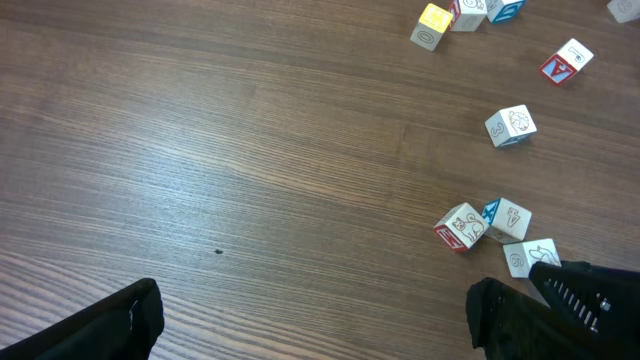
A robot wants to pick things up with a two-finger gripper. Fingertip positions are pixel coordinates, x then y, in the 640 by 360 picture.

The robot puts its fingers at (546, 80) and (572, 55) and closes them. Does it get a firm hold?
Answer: Yes

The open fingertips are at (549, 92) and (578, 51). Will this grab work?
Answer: Yes

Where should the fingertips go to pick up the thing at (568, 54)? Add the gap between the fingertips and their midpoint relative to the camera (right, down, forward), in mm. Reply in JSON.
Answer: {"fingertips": [[526, 53], [580, 94]], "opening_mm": 74, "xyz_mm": [262, -121, 361]}

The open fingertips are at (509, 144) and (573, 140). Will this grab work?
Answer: No

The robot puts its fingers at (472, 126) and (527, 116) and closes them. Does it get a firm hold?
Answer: Yes

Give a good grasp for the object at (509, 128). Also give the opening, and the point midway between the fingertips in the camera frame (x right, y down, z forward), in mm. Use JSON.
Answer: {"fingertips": [[489, 105], [517, 157]], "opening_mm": 62, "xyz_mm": [192, -53, 339]}

